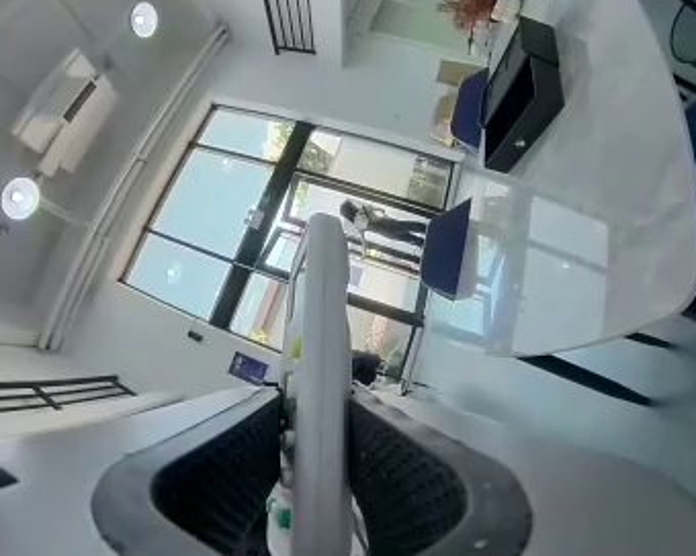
[request] what is distance of the remote @ <316, 385> to the camera
(Unit: metres) Return JSON.
[reply] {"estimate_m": 0.10}
[request] what is distance of the surface at <342, 56> to the camera
(Unit: metres) Return JSON.
[reply] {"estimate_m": 4.24}
[request] what is distance of the surface at <344, 137> to the camera
(Unit: metres) Return JSON.
[reply] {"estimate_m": 4.48}
